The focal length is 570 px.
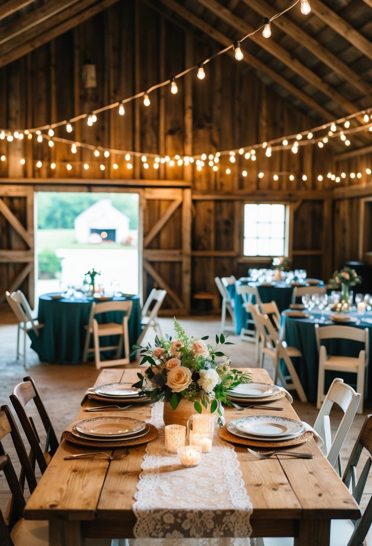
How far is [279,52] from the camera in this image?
9.44 m

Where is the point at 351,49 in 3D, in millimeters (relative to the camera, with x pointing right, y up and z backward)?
(2483, 3347, -8484)

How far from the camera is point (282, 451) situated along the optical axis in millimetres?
2193

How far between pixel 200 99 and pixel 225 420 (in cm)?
976

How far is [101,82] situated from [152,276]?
155 inches

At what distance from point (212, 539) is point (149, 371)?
68cm

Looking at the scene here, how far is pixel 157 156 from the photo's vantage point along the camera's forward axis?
11172 millimetres

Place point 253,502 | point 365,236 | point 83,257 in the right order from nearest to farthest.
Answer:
point 253,502 < point 365,236 < point 83,257

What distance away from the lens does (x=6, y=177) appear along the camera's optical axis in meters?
10.9

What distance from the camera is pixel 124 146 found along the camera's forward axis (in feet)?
36.6

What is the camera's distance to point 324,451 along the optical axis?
3098mm

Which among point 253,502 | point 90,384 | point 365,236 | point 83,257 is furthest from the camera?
point 83,257

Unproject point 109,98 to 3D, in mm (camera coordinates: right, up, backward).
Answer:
(-1502, 3432, -11141)

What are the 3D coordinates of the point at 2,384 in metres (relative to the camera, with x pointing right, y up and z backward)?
(-2.02, -1.23, -6.22)

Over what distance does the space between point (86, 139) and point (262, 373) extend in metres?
8.60

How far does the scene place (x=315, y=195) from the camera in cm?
1169

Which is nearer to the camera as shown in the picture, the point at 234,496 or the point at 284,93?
the point at 234,496

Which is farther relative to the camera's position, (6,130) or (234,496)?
(6,130)

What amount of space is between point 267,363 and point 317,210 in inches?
206

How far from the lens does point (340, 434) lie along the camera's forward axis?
2508 millimetres

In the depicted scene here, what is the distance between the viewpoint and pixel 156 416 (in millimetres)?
2623

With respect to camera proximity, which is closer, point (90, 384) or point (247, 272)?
point (90, 384)

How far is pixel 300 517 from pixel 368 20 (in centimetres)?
737
